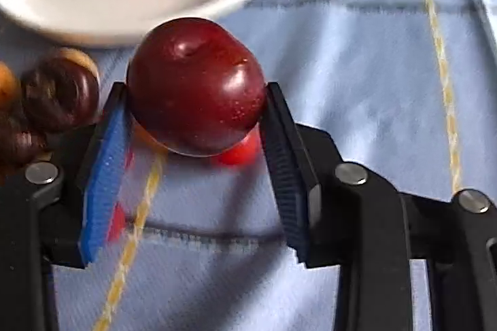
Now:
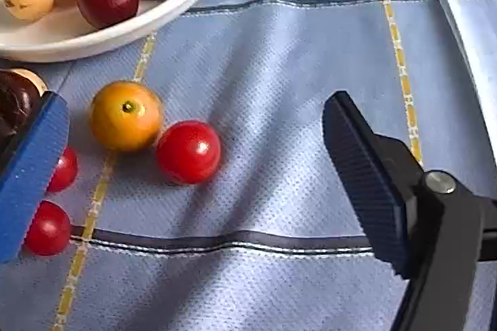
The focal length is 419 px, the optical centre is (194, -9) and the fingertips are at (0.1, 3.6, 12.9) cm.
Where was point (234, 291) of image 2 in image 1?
[289, 285]
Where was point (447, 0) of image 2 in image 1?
[487, 16]
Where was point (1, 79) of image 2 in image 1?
[59, 64]
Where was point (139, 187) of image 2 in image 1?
[192, 179]
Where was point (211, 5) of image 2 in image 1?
out of view
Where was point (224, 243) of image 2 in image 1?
[280, 239]
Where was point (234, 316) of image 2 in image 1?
[286, 308]
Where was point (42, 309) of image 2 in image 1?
[90, 298]
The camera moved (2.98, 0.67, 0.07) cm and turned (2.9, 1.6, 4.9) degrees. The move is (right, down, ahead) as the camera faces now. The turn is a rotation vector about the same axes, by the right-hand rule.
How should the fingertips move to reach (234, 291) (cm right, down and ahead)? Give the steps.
In image 1: (289, 285)
Lens distortion: too large to triangulate
Depth ≈ 13.7 cm
Right of the camera ≈ 1.7 cm
Down from the camera ≈ 12.1 cm
Offset = (right, down, depth) − fingertips = (1.7, 12.1, 13.7) − (0.1, 3.6, 12.9) = (1.6, 8.5, 0.8) cm
Would the fingertips close on that exact spot? no
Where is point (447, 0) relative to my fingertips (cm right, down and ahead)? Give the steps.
In image 1: (487, 16)
Lens distortion: too large to triangulate
Depth ≈ 24.5 cm
Right of the camera ≈ 17.1 cm
Down from the camera ≈ 0.6 cm
Offset = (right, down, depth) − fingertips = (17.1, 0.6, 24.5) − (0.1, 3.6, 12.9) = (17.0, -3.0, 11.6) cm
Would the fingertips close on that exact spot? no
